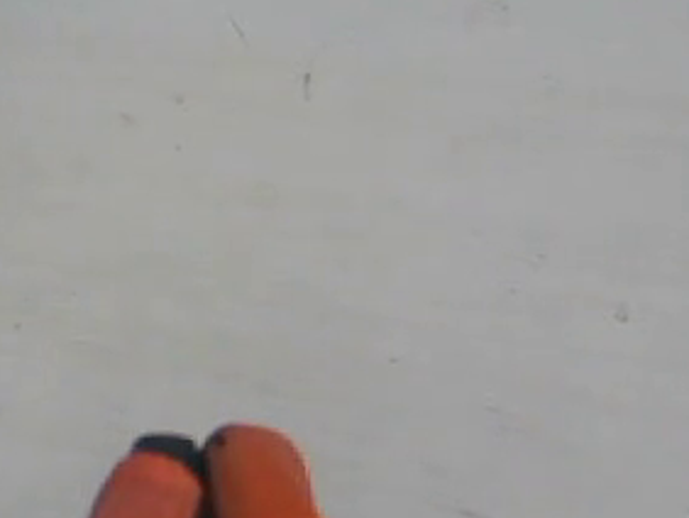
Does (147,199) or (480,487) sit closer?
(480,487)

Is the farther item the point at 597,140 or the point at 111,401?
the point at 597,140

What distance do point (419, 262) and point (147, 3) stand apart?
23.1cm

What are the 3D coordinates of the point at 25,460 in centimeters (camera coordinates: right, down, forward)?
(-9.3, 5.9, 34.9)

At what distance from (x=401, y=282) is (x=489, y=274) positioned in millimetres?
31

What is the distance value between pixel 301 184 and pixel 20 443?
6.28 inches

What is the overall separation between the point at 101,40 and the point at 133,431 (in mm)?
250

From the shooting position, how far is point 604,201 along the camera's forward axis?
0.464m

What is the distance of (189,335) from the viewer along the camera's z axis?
15.53 inches

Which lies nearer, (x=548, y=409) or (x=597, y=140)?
(x=548, y=409)

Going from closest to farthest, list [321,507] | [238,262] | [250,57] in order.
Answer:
[321,507] < [238,262] < [250,57]

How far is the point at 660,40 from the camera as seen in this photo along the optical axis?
0.566 metres

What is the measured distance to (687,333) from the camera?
41.0 cm

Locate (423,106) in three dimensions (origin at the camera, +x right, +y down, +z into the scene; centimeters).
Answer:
(3.3, -6.5, 51.4)

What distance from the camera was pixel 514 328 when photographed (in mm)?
406

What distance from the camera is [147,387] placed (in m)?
0.375

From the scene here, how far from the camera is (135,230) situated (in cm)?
43.7

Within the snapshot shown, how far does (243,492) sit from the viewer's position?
102 mm

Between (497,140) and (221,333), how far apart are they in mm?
159

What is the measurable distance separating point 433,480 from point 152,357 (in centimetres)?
9.7

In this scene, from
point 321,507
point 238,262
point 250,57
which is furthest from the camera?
point 250,57

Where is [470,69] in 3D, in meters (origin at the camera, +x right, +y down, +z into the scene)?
(0.055, -0.084, 0.540)

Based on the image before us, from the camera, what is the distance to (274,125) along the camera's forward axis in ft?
1.631
